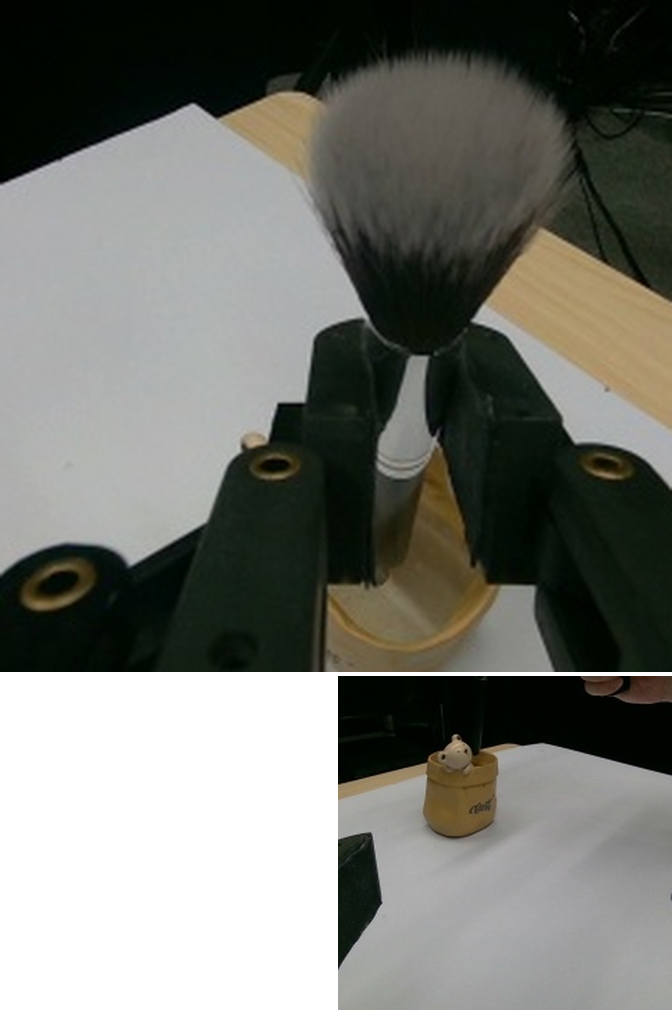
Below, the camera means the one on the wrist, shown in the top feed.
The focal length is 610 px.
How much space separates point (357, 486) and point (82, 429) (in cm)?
26.7

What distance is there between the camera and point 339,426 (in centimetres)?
7.7

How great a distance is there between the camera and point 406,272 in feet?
0.249

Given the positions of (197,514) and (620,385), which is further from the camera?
(620,385)

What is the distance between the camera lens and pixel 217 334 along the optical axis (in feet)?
1.138

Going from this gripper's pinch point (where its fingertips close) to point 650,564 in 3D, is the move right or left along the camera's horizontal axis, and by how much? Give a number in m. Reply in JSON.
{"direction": "right", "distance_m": 0.017}

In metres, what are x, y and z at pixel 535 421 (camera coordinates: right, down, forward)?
(0.025, 0.011, 0.075)

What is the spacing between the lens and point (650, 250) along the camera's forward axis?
4.312ft

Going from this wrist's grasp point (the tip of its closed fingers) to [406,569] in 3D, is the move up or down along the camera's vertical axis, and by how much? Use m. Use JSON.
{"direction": "down", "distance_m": 0.088}

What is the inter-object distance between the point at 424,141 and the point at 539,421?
0.037 metres

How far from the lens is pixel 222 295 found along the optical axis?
0.367 metres

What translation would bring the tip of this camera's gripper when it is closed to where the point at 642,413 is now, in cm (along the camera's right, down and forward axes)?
(14.0, 3.0, 18.3)

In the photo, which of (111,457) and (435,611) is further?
(111,457)

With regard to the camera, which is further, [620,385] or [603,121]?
[603,121]

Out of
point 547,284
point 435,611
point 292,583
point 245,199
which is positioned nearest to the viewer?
point 292,583

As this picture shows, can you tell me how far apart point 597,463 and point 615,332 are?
1.029 feet

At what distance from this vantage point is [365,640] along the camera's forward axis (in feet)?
0.549

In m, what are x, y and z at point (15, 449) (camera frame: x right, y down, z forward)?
(-0.158, 0.056, 0.303)

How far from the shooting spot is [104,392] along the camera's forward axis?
1.059 feet

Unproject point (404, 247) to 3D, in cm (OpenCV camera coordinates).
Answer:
(0.8, -1.1, 7.4)

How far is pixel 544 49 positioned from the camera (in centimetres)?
145.5

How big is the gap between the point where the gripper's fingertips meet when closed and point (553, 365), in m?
0.232

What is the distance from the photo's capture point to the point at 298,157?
1.598 ft

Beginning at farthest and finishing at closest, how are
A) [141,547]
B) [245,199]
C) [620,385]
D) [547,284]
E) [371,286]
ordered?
1. [245,199]
2. [547,284]
3. [620,385]
4. [141,547]
5. [371,286]

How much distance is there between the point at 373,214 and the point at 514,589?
8.71 inches
